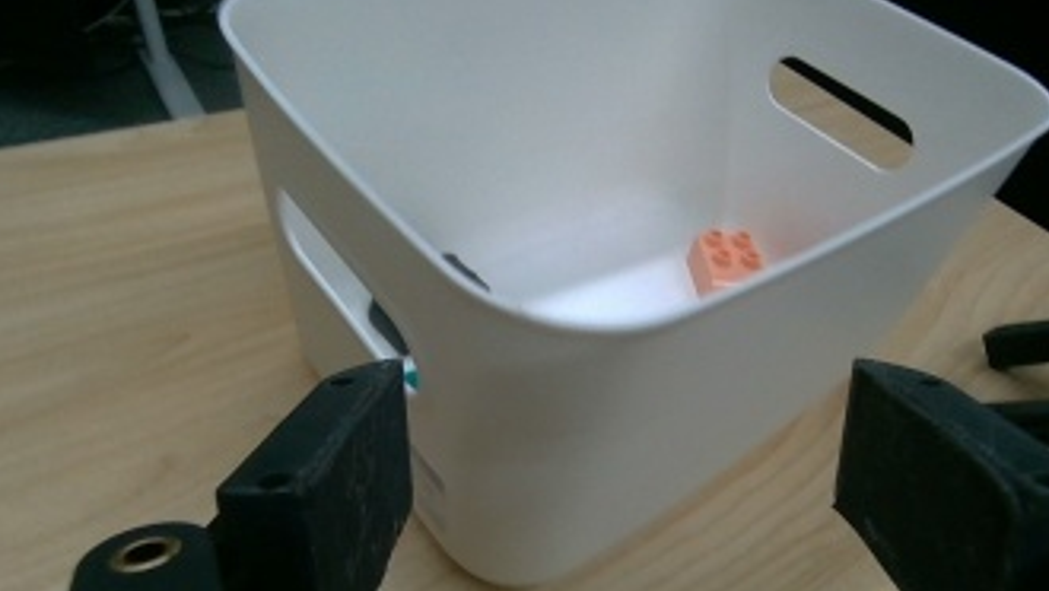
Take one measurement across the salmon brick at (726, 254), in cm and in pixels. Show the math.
True size ~ 3.8 cm
Edges: (690, 272), (753, 241)
Apparent size = sqrt((753 - 690)**2 + (272 - 241)**2) = 70 px
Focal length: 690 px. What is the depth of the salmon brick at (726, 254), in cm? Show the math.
Distance from the camera = focal length * true size / apparent size = 690 * 3.8 / 70 = 37.5 cm
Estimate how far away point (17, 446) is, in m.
0.258
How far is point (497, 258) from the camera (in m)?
0.356
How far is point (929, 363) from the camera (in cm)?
37.2
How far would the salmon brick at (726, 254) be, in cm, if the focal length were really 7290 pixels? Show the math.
Distance from the camera = focal length * true size / apparent size = 7290 * 3.8 / 70 = 395.7 cm
